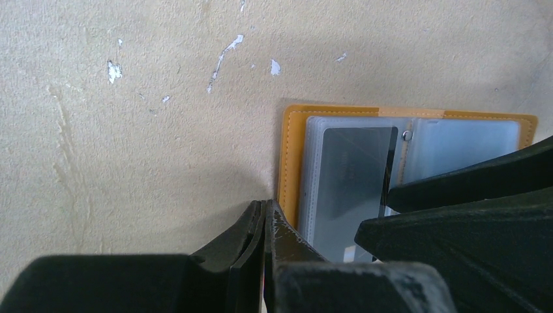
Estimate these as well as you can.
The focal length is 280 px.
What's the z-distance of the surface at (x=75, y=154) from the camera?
Estimated at 0.121 m.
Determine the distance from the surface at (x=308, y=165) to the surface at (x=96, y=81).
Looks like 0.104 m.
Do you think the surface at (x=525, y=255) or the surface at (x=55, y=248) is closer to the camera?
The surface at (x=525, y=255) is nearer.
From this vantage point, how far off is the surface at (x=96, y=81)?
0.116 m, roughly.
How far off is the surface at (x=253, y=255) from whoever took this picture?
I'd estimate 0.077 m.
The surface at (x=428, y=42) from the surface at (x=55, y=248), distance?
About 0.219 m.
